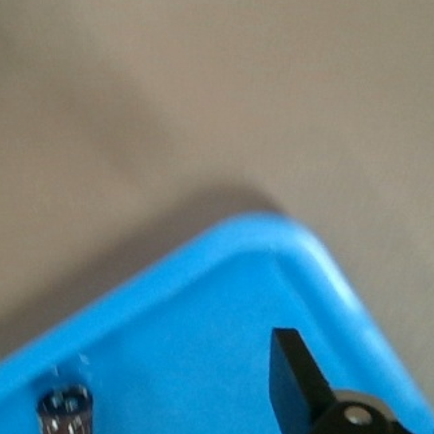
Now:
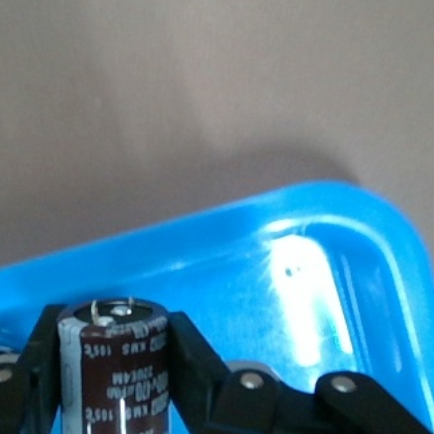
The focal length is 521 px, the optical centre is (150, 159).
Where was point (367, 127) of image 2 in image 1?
[266, 158]
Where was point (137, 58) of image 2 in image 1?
[88, 161]
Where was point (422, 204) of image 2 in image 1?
[324, 199]
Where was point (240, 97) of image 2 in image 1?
[169, 165]
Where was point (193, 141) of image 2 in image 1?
[146, 205]
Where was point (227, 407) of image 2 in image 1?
on the gripper
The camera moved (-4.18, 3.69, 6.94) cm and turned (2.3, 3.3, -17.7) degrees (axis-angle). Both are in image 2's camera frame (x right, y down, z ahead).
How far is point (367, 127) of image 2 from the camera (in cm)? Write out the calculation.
In image 1: (266, 158)
Lens distortion: small
With the camera's turn undone = (266, 158) rotated by (-2.3, -3.3, 17.7) degrees = (227, 209)
Disparity in x = 227 - 367 = -140 px
Pixels from centre = 227 - 150 = 77 px
Depth = (focal length × move right - pixels from centre × move ahead) / disparity = (521 × (-4.18) - 77 × 6.94) / (-140) = (-2177.78 - 534.38) / (-140) = -2712.16 / (-140) = 19.4 cm
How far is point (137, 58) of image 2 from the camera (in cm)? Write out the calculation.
In image 1: (88, 161)
Lens distortion: small
With the camera's turn undone = (88, 161) rotated by (-2.3, -3.3, 17.7) degrees = (57, 158)
Disparity in y = 158 - 58 = 100 px
Pixels from centre = 158 - 159 = -1 px
Depth = (focal length × move down - pixels from centre × move ahead) / disparity = (521 × 3.69 - (-1) × 6.94) / 100 = (1922.49 - (-6.94)) / 100 = 1929.43 / 100 = 19.3 cm
